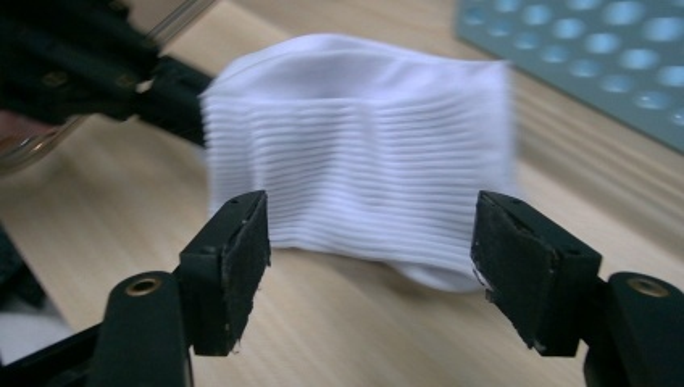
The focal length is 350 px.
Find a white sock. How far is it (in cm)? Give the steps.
Location: (355, 162)
Edge pixels: (206, 131), (515, 182)
Span in pixels = sqrt((515 - 206)**2 + (182 - 131)**2) = 313 px
Physical span ~ 14.2 cm
Distance from the camera = focal length * physical span / span in pixels = 350 * 14.2 / 313 = 15.9 cm
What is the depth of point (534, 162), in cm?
17.5
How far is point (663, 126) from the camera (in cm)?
15.3
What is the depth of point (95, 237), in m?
0.198
